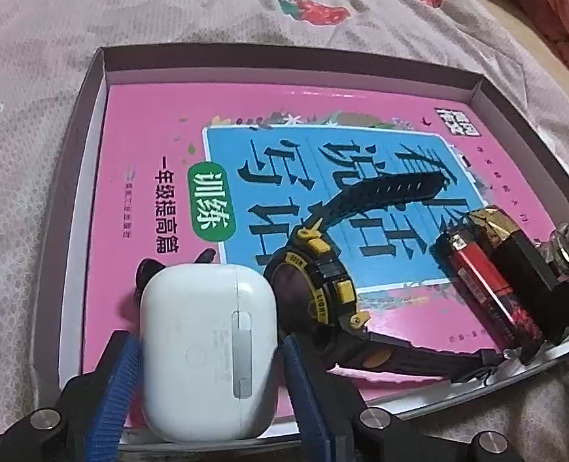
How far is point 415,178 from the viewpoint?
207mm

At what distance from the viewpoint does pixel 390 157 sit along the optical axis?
23.8 centimetres

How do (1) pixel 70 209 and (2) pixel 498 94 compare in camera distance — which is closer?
(1) pixel 70 209

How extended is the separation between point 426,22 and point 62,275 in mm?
469

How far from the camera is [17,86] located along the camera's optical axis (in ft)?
0.681

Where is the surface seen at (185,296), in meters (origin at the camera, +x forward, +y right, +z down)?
(0.117, -0.029, 0.020)

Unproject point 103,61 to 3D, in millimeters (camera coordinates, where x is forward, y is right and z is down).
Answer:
(218, -110, -108)

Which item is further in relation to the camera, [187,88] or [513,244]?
[187,88]

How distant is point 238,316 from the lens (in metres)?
0.118

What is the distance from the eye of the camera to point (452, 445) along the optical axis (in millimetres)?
78

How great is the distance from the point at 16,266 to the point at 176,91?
0.486 feet

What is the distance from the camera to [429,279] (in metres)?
0.185

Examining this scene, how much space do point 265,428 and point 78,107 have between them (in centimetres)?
16.7

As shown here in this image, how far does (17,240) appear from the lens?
0.150 m

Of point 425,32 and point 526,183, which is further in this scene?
point 425,32

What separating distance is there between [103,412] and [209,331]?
0.043 meters

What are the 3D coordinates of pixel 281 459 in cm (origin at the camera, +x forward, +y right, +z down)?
(12.9, 0.2, 8.2)

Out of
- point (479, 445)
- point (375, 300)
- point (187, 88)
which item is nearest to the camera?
point (479, 445)

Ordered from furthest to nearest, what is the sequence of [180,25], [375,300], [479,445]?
1. [180,25]
2. [375,300]
3. [479,445]

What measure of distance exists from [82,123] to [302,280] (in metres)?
0.135

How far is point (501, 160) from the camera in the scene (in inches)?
10.56

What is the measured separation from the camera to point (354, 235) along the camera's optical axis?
19.2 cm

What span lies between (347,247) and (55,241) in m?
0.126
